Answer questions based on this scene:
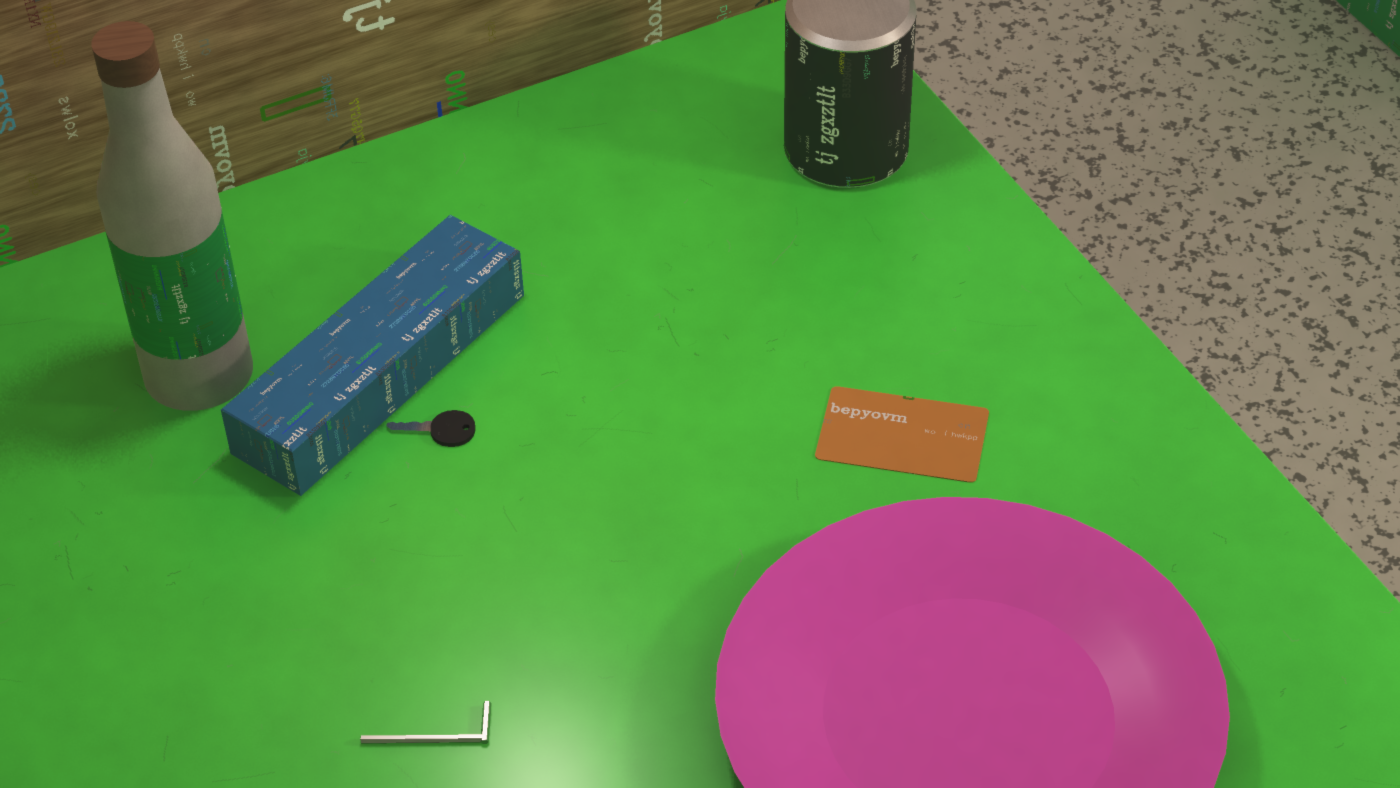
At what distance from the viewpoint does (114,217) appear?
128.9 cm

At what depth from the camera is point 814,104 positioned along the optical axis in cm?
145.6

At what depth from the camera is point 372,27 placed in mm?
1479

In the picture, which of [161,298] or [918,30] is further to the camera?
[918,30]

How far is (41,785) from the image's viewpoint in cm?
122.0

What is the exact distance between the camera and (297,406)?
133.7cm

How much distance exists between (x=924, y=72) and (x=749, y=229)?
4.372ft

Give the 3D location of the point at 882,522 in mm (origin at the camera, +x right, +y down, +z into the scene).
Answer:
(93, 65, 1298)

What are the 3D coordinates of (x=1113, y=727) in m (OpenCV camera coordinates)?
(0.198, 0.160, 1.228)

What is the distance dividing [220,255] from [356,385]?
9.8 centimetres

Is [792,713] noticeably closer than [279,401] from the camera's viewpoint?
Yes

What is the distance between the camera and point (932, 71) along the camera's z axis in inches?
109.00

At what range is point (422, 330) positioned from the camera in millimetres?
1374

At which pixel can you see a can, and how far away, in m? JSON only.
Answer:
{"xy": [848, 88], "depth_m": 1.439}

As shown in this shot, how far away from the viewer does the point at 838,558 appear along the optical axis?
1286mm

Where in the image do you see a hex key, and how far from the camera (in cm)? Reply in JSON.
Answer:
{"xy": [438, 738], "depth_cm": 123.1}

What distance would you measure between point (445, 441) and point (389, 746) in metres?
0.20

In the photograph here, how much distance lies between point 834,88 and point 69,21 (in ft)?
1.38
